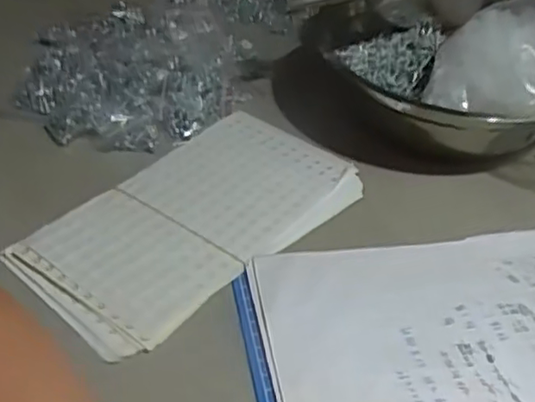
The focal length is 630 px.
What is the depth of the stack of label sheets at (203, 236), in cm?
45.3
